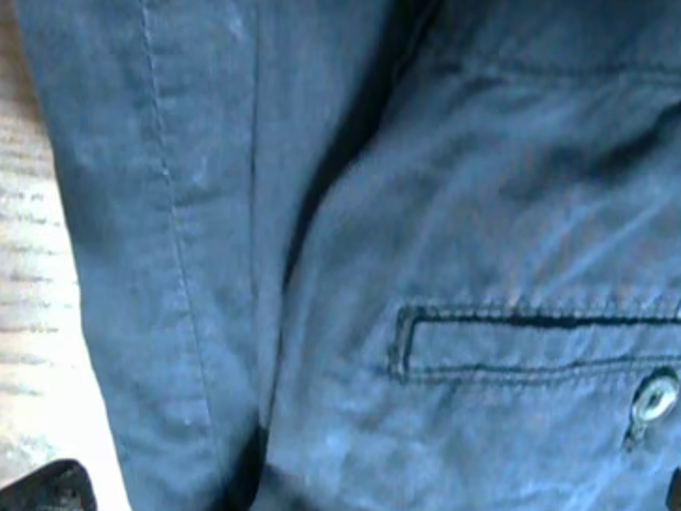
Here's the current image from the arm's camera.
**Question:** Depth reading at the spot at pixel [235, 245]?
**Answer:** 143 mm

**Question:** depth of the spot at pixel [518, 412]
**Answer:** 179 mm

**Question:** Estimate depth: the spot at pixel [606, 145].
**Answer:** 148 mm

**Question:** How far does the spot at pixel [239, 141] lie from the point of view of this shot?
**Answer:** 132 mm

**Question:** i need the depth for the spot at pixel [454, 386]
**Answer:** 170 mm

**Question:** depth from camera for the spot at pixel [256, 327]
**Answer:** 154 mm

